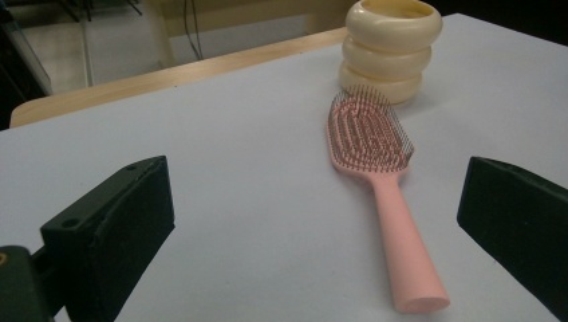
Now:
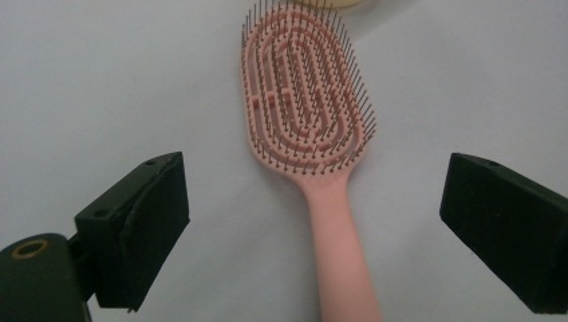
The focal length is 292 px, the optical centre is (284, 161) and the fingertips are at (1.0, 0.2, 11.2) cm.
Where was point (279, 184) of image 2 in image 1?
[351, 186]
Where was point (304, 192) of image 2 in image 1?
[369, 181]
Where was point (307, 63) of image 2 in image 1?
[368, 125]
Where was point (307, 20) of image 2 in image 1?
[368, 105]
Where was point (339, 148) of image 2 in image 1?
[390, 163]
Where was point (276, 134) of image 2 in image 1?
[350, 155]
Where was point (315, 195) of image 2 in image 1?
[377, 181]
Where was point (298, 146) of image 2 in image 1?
[363, 161]
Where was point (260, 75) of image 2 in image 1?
[339, 129]
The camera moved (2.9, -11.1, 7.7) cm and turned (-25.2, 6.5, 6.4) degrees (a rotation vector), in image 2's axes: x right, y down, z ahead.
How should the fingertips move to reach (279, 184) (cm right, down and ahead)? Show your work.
Same point in image 1: (351, 186)
Lens distortion: small
Corrected for the turn = (351, 186) rotated by (25.2, -6.5, -6.4) degrees = (315, 48)
Parallax in y = 48 - 184 = -136 px
Pixels from centre = 48 - 161 = -113 px
Depth = (focal length × move down - pixels from centre × move ahead) / parallax = (292 × (-11.1) - (-113) × 7.7) / (-136) = (-3241.2 - (-870.1)) / (-136) = -2371.1 / (-136) = 17.4 cm
Right of the camera = (x - centre x) × depth / focal length = (279 - 284) × 17.4 / 292 = -0.3 cm
Down from the camera = (y - centre y) × depth / focal length = (184 - 161) × 17.4 / 292 = 1.4 cm
From the fingertips = (right, down, depth) - fingertips = (-0.3, 1.4, 17.4) - (1.0, 0.2, 11.2) = (-1.3, 1.2, 6.2) cm
Between the fingers? no
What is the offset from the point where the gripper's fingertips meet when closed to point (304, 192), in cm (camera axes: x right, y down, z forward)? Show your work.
Same point in image 1: (369, 181)
Lens distortion: small
Corrected for the turn = (369, 181) rotated by (25.2, -6.5, -6.4) degrees = (333, 40)
Parallax in y = 40 - 192 = -152 px
Pixels from centre = 40 - 161 = -121 px
Depth = (focal length × move down - pixels from centre × move ahead) / parallax = (292 × (-11.1) - (-121) × 7.7) / (-152) = (-3241.2 - (-931.7)) / (-152) = -2309.5 / (-152) = 15.2 cm
Right of the camera = (x - centre x) × depth / focal length = (304 - 284) × 15.2 / 292 = 1.0 cm
Down from the camera = (y - centre y) × depth / focal length = (192 - 161) × 15.2 / 292 = 1.6 cm
From the fingertips = (right, down, depth) - fingertips = (1.0, 1.6, 15.2) - (1.0, 0.2, 11.2) = (0.0, 1.4, 4.0) cm
Between the fingers? no
